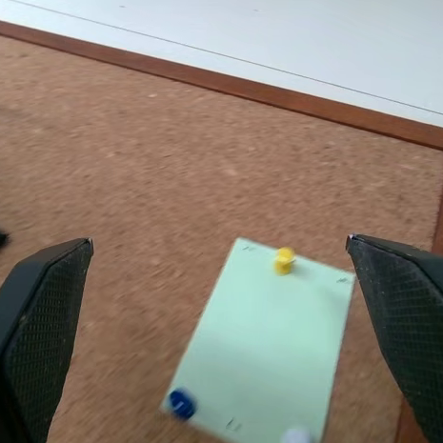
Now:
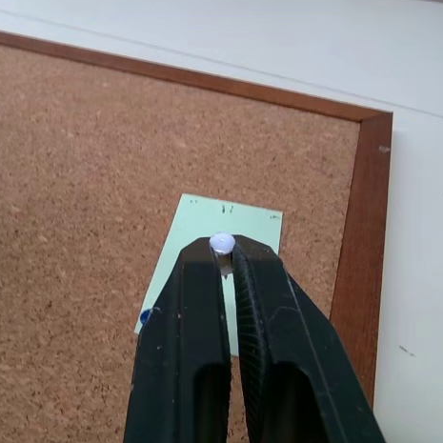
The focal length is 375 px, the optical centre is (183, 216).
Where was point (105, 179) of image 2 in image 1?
[143, 211]
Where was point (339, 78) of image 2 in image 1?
[423, 91]
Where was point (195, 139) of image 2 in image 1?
[248, 166]
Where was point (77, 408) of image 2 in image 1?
out of view
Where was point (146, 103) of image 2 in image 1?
[195, 119]
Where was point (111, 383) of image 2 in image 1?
out of view
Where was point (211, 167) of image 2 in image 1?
[264, 201]
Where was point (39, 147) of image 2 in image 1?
[77, 167]
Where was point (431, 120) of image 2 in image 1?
out of view
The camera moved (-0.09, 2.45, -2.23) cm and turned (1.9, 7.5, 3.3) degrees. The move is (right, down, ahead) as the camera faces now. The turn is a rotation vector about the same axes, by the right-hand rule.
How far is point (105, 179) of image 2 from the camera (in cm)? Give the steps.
In image 1: (143, 211)
Lens distortion: small
Without the rotation = (143, 211) rotated by (-1.9, -7.5, -3.3) degrees = (93, 227)
Disparity in y = 227 - 179 = 48 px
Pixels from centre = 227 - 216 = 11 px
Depth = (focal length × move down - pixels from centre × move ahead) / disparity = (375 × 2.45 - 11 × (-2.23)) / 48 = (918.75 - (-24.53)) / 48 = 943.28 / 48 = 19.7 cm
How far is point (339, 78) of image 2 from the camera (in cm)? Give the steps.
In image 1: (423, 91)
Lens distortion: small
Without the rotation = (423, 91) rotated by (-1.9, -7.5, -3.3) degrees = (350, 102)
Disparity in y = 102 - 78 = 24 px
Pixels from centre = 102 - 216 = -114 px
Depth = (focal length × move down - pixels from centre × move ahead) / disparity = (375 × 2.45 - (-114) × (-2.23)) / 24 = (918.75 - 254.22) / 24 = 664.53 / 24 = 27.7 cm
